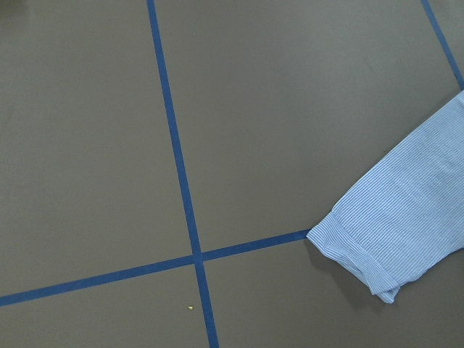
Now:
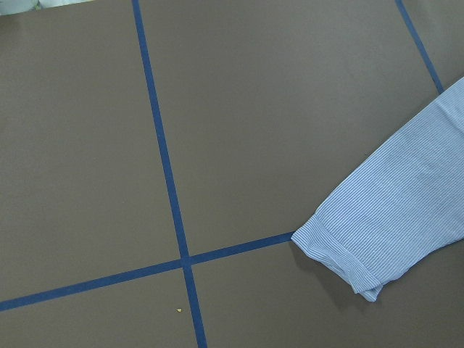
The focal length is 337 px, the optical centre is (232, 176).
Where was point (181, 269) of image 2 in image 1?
[193, 265]
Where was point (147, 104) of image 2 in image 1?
[159, 93]
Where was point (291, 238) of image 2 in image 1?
[307, 236]
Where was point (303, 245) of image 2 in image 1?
[319, 243]
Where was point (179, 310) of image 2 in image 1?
[190, 308]
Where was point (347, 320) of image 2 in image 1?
[363, 321]
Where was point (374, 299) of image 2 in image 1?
[391, 301]
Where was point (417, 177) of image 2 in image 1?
[437, 175]
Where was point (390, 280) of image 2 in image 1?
[408, 282]
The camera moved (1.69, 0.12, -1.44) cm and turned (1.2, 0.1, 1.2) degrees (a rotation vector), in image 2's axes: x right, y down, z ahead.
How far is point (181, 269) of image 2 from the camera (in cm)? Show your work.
Same point in image 1: (193, 265)
Lens distortion: small
Corrected for the turn = (193, 265) rotated by (-1.2, -0.1, -1.2) degrees = (194, 273)
Disparity in x = 194 − 181 = 13 px
Pixels from centre = 194 − 232 = -38 px
Depth = (focal length × move right − pixels from centre × move ahead) / disparity = (337 × 1.69 − (-38) × (-1.44)) / 13 = (569.53 − 54.72) / 13 = 514.81 / 13 = 39.6 cm
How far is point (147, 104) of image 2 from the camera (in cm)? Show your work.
Same point in image 1: (159, 93)
Lens distortion: small
Corrected for the turn = (159, 93) rotated by (-1.2, -0.1, -1.2) degrees = (157, 102)
Disparity in x = 157 − 147 = 10 px
Pixels from centre = 157 − 232 = -75 px
Depth = (focal length × move right − pixels from centre × move ahead) / disparity = (337 × 1.69 − (-75) × (-1.44)) / 10 = (569.53 − 108) / 10 = 461.53 / 10 = 46.2 cm
